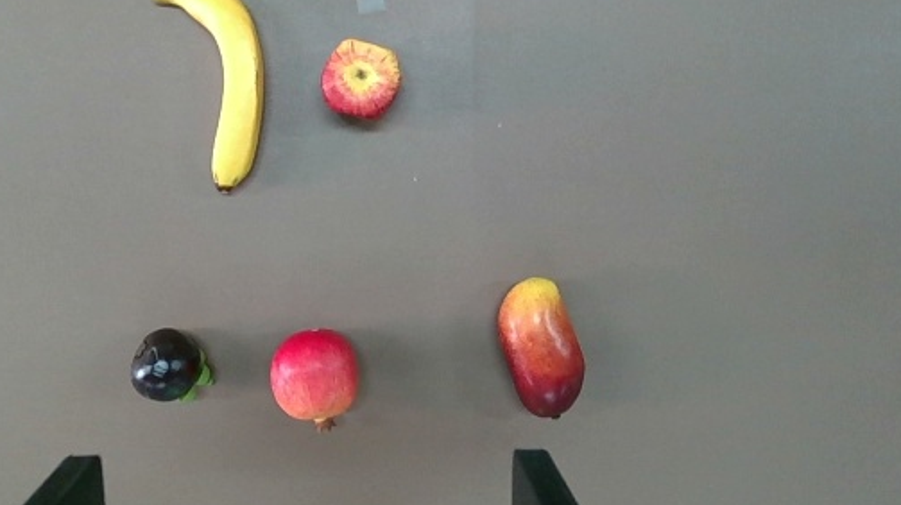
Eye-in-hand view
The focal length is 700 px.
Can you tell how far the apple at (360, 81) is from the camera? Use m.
Maybe 0.558 metres.
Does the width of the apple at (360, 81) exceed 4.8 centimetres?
yep
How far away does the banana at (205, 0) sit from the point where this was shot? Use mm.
Its depth is about 590 millimetres.
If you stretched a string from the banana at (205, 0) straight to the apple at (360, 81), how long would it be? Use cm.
It comes to 15.5 centimetres.
